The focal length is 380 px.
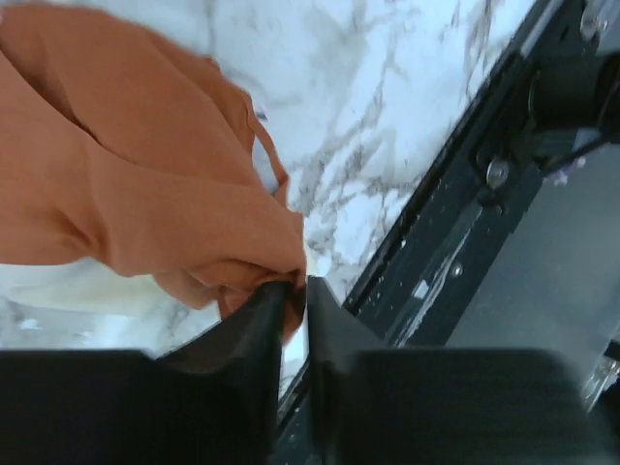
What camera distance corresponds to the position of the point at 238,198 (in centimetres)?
15.2

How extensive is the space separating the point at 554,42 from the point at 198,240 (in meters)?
0.386

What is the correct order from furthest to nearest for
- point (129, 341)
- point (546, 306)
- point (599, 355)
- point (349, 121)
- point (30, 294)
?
point (599, 355) > point (546, 306) > point (349, 121) > point (129, 341) > point (30, 294)

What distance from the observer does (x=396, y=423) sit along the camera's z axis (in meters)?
0.029

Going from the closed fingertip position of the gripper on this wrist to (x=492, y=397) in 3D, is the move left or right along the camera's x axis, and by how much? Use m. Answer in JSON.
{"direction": "right", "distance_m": 0.021}

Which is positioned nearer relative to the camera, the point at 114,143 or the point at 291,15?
the point at 114,143

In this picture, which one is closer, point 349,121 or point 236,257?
point 236,257

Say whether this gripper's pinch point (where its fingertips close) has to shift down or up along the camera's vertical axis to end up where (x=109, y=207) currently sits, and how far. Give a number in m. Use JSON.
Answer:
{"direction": "up", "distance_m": 0.031}

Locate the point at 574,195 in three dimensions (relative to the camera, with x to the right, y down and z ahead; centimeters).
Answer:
(30.9, -5.0, 44.4)

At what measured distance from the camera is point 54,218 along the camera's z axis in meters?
0.167

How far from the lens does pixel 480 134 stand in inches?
13.21

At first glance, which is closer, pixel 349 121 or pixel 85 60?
pixel 85 60

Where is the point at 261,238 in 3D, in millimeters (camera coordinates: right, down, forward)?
(-20, 1, 144)

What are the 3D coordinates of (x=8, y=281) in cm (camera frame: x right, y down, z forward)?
(-14.4, 2.1, 17.7)

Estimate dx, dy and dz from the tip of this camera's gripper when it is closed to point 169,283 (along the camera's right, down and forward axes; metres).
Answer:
(-0.061, 0.003, 0.029)

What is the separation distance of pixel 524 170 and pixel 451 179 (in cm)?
9.6

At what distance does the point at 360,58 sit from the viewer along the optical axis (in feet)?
0.850

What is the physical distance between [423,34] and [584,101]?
14.6cm

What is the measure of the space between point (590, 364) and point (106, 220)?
2.341ft

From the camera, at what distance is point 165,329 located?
0.235 metres

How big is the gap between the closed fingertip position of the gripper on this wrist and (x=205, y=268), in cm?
3.6

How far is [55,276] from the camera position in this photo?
190 millimetres

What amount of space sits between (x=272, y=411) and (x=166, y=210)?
0.290 feet

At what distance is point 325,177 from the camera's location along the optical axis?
26.8 cm

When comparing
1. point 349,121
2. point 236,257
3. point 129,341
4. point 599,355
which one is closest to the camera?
point 236,257

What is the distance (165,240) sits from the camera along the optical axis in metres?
0.151

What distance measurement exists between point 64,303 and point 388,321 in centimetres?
24.5
